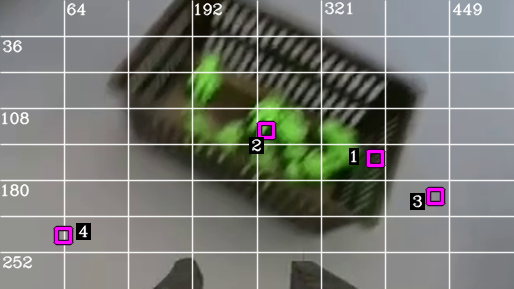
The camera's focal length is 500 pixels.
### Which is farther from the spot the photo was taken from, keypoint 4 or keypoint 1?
Checking keypoint 4 against keypoint 1, the farther from the camera turns out to be keypoint 1.

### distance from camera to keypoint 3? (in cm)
The distance from the camera to keypoint 3 is 35.7 centimetres.

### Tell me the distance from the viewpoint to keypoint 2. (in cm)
The camera is separated from keypoint 2 by 33.4 centimetres.

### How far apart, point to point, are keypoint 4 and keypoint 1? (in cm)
The distance from keypoint 4 to keypoint 1 is 18.9 centimetres.

